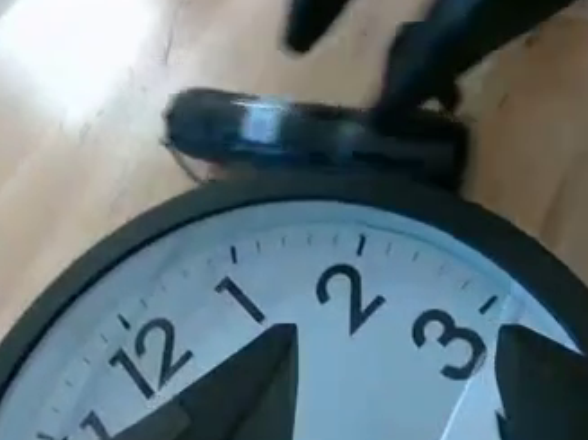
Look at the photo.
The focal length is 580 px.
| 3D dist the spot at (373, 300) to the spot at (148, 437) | 9.6 centimetres |
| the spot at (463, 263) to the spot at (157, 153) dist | 14.8 centimetres |
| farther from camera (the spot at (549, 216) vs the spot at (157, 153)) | the spot at (157, 153) |
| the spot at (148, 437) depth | 6.5 centimetres |
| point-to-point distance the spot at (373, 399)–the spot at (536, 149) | 11.0 centimetres |
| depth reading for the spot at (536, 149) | 19.7 centimetres |
